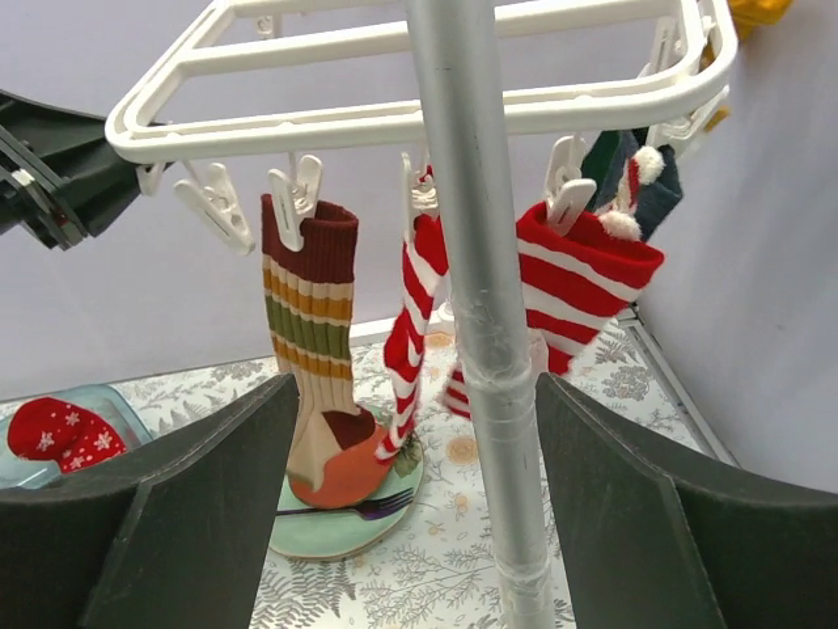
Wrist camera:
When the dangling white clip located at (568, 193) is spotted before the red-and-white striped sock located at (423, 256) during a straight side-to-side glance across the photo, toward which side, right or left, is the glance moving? Left
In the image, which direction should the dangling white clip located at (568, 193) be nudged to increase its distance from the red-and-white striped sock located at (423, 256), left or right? Right
